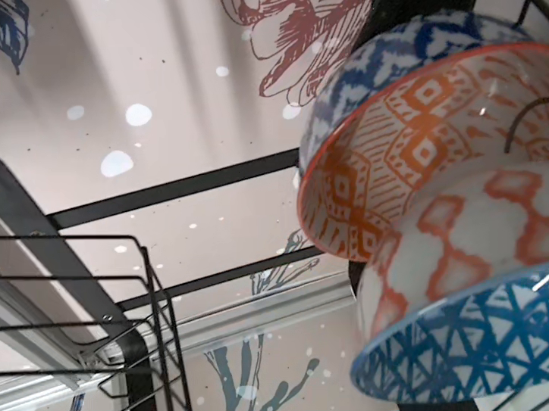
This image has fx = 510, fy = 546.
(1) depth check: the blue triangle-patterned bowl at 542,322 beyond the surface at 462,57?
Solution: Yes
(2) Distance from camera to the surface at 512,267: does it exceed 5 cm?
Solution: Yes
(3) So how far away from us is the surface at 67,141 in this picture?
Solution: 45.3 cm
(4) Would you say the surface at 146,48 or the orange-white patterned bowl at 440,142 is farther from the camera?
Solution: The surface at 146,48
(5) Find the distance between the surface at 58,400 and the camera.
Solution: 74.4 cm
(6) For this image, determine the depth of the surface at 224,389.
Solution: 73.5 cm
